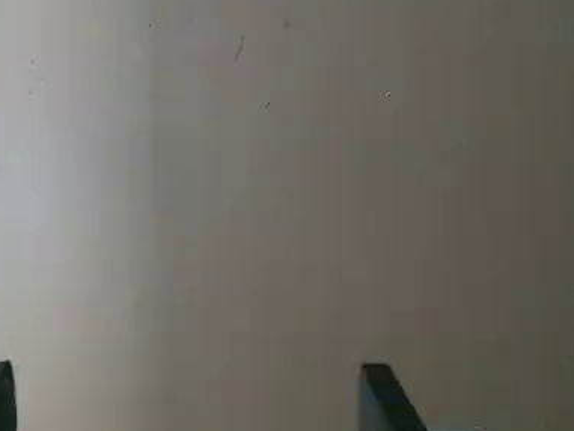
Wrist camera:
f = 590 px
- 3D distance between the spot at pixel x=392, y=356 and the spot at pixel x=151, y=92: 36.4 cm
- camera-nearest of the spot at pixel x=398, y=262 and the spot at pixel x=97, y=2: the spot at pixel x=97, y=2
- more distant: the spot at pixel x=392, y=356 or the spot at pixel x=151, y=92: the spot at pixel x=392, y=356
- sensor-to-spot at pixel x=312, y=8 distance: 52.4 cm
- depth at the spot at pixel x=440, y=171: 58.0 cm
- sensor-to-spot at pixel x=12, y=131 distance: 53.0 cm
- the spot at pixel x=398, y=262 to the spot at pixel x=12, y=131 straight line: 40.0 cm
